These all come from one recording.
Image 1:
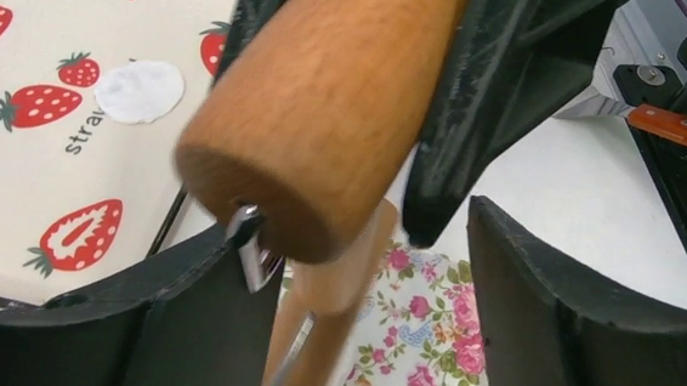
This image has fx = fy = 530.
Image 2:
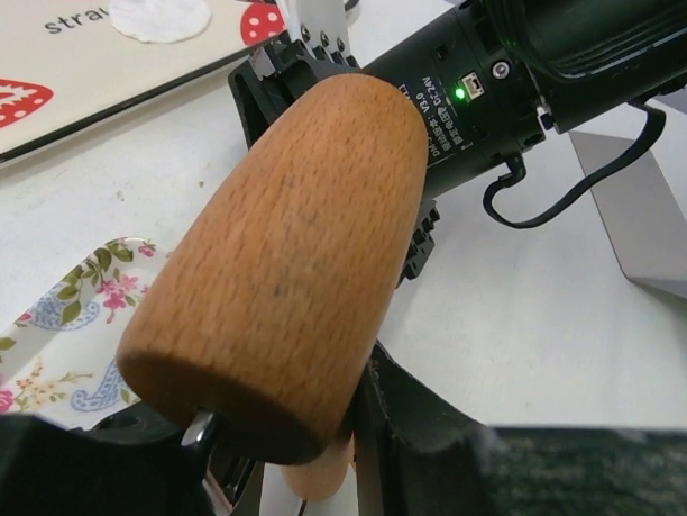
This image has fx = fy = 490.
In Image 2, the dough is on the left.
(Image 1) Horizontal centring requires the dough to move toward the right.
